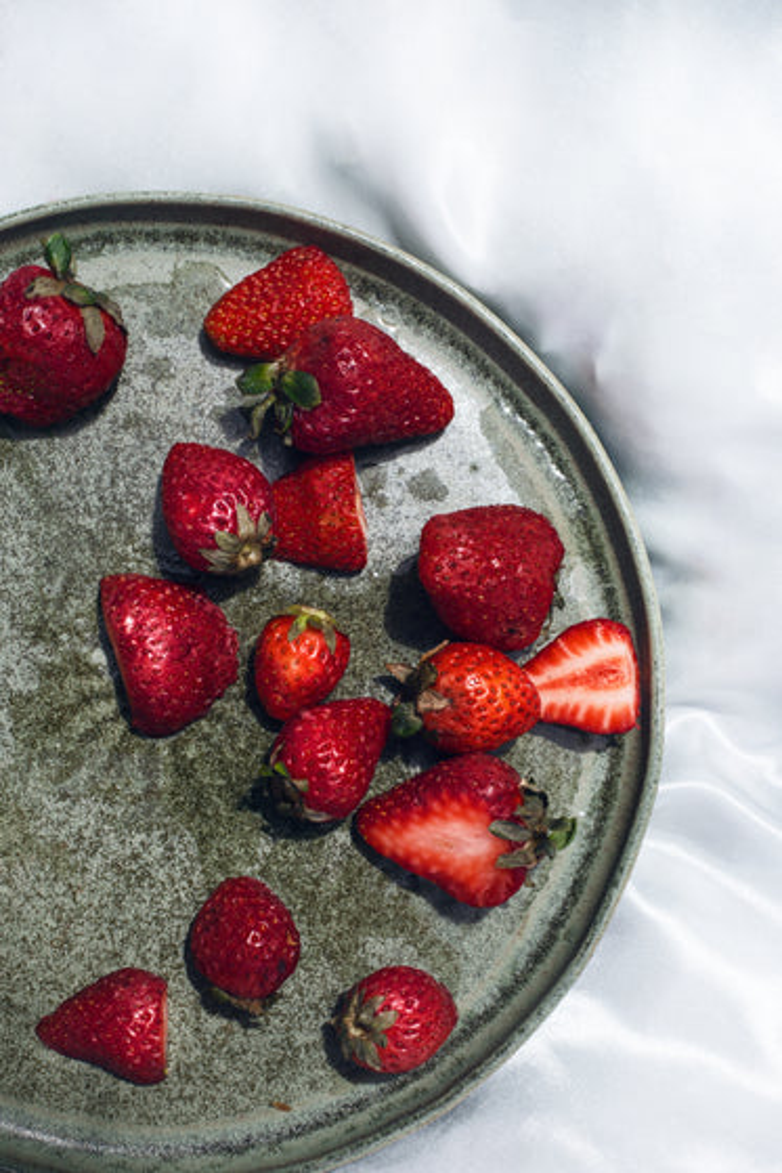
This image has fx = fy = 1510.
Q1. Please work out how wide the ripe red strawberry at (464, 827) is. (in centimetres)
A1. roughly 3 centimetres

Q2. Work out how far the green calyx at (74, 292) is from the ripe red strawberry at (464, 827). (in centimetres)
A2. roughly 16 centimetres

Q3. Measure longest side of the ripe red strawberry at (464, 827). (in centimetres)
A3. roughly 5 centimetres

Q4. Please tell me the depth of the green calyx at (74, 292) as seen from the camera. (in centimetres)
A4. roughly 36 centimetres

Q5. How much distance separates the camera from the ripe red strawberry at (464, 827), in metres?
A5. roughly 0.36 metres

